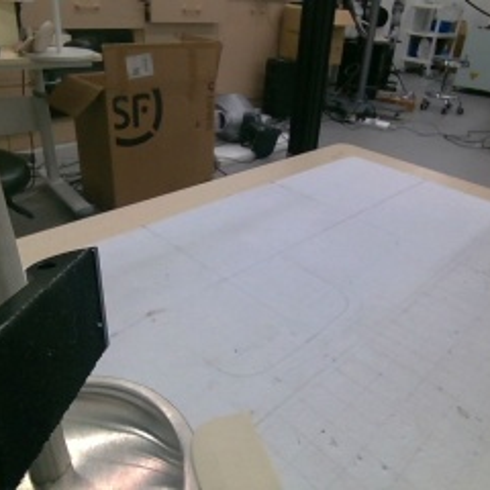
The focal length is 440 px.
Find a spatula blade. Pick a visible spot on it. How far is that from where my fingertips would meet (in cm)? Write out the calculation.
Where the fingertips would meet: at (297, 274), depth ≈ 11.4 cm
Spatula blade: at (235, 450), depth ≈ 25.2 cm
Ahead = object depth - fingertip depth = 25.2 - 11.4 = 13.8 cm
Right of the fingertips ≈ -2.3 cm
Down from the fingertips ≈ 11.0 cm
Total distance = √(ahead² + right² + down²) = √(13.8² + (-2.3)² + 11.0²) = 17.8 cm
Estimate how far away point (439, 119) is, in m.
3.701
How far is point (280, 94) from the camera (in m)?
3.144
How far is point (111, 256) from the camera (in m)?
0.420
